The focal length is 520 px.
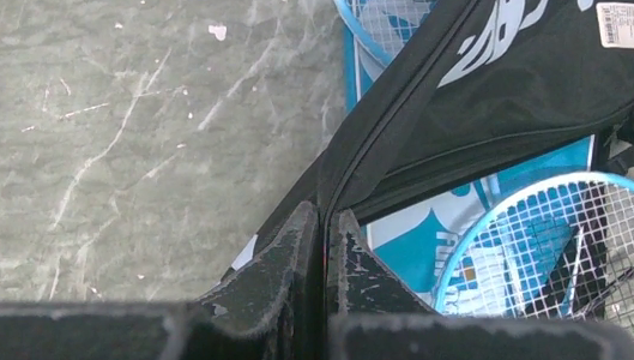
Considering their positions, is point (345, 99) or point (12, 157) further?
point (345, 99)

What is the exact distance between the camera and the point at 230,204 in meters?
0.34

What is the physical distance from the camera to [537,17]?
33.6 cm

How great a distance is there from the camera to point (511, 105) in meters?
0.34

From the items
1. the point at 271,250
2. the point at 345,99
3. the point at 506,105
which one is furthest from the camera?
the point at 345,99

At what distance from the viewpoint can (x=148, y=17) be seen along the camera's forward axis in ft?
1.13

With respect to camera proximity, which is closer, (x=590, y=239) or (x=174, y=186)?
(x=174, y=186)

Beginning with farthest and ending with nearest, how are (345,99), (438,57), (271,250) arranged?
(345,99), (438,57), (271,250)

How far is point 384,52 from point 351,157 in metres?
0.22

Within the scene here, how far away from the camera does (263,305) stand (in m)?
0.08

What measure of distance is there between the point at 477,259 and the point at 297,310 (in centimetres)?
29.7

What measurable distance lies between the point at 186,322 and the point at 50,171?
1.058ft

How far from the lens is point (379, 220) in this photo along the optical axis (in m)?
0.34

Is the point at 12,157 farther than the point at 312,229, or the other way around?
the point at 12,157

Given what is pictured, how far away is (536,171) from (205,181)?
0.763ft

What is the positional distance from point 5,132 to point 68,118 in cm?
3.5

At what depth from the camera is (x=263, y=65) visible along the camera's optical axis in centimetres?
35.7

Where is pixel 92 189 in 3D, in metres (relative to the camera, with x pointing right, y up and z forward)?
(-0.136, -0.005, 0.324)

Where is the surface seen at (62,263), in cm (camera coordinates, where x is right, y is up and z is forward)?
(-14.9, -4.9, 31.5)

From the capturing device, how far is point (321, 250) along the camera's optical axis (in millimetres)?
109

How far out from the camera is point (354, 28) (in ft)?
1.15

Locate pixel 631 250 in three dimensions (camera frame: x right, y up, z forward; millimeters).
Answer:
(252, -56, 400)

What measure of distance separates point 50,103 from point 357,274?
295mm
